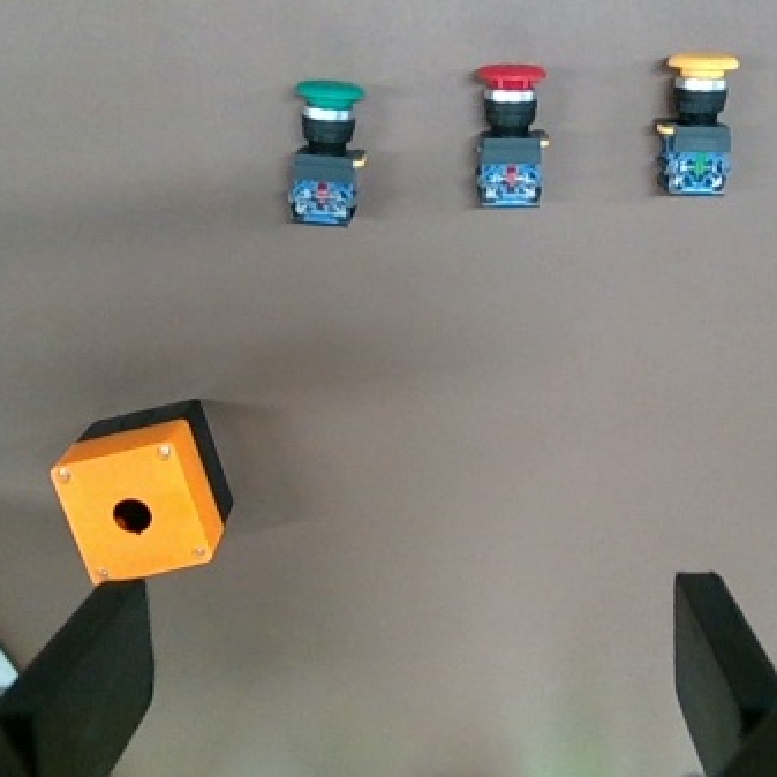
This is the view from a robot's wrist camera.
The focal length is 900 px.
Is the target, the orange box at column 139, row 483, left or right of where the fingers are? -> The orange box at column 139, row 483 is positioned to the gripper's left.
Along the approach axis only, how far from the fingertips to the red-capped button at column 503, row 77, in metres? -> The axial distance from the jaws to the red-capped button at column 503, row 77 is 0.333 metres.
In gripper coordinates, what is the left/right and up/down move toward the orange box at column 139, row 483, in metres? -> Aligning the claw with the orange box at column 139, row 483 in the tool frame takes 0.172 metres to the left and 0.100 metres down.
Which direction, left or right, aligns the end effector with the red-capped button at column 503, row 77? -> The side of the gripper that the red-capped button at column 503, row 77 is on is the right.
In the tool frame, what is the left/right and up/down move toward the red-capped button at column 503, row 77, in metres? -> To line the gripper up with the red-capped button at column 503, row 77 in its own frame, it should move 0.031 metres to the right and 0.124 metres up.
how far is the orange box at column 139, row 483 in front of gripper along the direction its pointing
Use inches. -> The axial distance from the jaws to the orange box at column 139, row 483 is 12.8 inches.
